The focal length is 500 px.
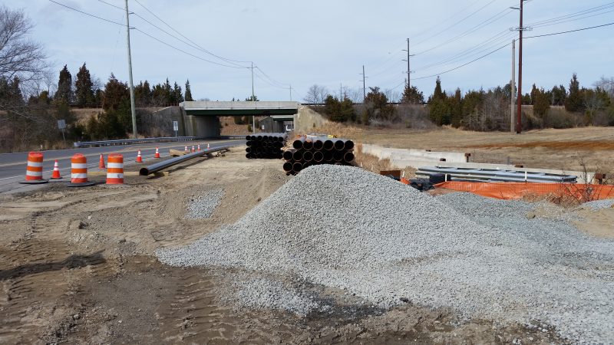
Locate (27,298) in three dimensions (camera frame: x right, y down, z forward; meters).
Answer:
(-3.16, 1.43, 5.68)

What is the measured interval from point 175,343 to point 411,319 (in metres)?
2.33

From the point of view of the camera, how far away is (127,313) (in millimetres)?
5320

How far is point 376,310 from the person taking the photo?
5430 mm

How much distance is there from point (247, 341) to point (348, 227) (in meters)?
3.27

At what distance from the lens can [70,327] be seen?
4898 mm

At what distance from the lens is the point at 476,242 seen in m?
7.40

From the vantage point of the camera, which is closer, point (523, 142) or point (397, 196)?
point (397, 196)

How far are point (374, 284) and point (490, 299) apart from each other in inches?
53.1

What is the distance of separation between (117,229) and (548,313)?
288 inches

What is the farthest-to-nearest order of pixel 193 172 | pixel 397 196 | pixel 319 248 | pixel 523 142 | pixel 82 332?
1. pixel 523 142
2. pixel 193 172
3. pixel 397 196
4. pixel 319 248
5. pixel 82 332

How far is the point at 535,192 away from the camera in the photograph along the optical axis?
1374cm

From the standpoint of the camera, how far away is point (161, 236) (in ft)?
29.0

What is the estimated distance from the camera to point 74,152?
33562 mm

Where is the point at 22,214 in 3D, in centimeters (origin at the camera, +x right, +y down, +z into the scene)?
(-604, 89, 1069)

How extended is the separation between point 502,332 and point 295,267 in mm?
2837

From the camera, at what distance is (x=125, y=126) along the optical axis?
66.6m

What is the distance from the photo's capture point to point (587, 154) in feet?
80.7

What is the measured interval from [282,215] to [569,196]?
27.3 ft

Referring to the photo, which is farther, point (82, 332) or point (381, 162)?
point (381, 162)

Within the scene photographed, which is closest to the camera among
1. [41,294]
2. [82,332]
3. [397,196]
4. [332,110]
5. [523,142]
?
[82,332]

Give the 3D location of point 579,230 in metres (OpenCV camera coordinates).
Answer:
(4.76, 1.01, 8.80)

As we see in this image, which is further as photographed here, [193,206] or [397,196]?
[193,206]
